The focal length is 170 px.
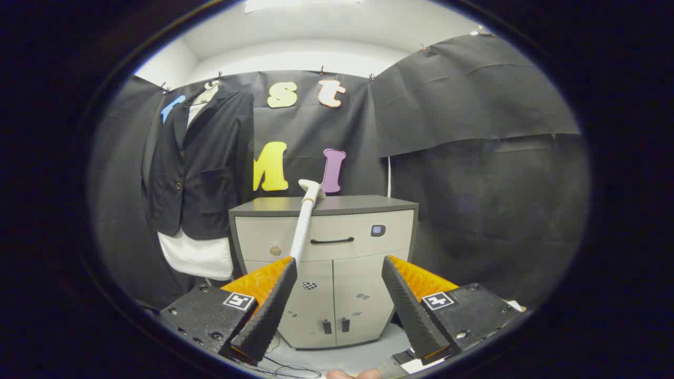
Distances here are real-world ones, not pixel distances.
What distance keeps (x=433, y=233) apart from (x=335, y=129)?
86.6 cm

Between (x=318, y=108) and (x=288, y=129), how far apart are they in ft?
0.803

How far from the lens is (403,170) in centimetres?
88.7

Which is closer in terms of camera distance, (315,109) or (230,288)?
(230,288)

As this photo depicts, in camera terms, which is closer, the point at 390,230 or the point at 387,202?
the point at 390,230

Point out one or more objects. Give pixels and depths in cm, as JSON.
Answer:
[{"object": "grey cabinet", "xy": [368, 247], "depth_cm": 43.3}]

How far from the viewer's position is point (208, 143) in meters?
0.389

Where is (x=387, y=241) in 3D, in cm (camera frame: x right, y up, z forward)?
(12.8, -15.8, 44.3)

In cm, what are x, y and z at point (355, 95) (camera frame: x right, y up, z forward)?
(9.2, 76.3, 99.0)

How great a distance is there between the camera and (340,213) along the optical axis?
407 millimetres

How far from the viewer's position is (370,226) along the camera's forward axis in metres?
0.426

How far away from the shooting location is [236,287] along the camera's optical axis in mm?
76

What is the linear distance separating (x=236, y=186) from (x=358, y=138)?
800 millimetres

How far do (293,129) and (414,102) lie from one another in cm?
69.6

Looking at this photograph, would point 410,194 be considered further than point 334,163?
No

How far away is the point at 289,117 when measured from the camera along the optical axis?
0.905 metres

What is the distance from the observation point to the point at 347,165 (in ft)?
3.407

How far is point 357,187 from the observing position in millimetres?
1052
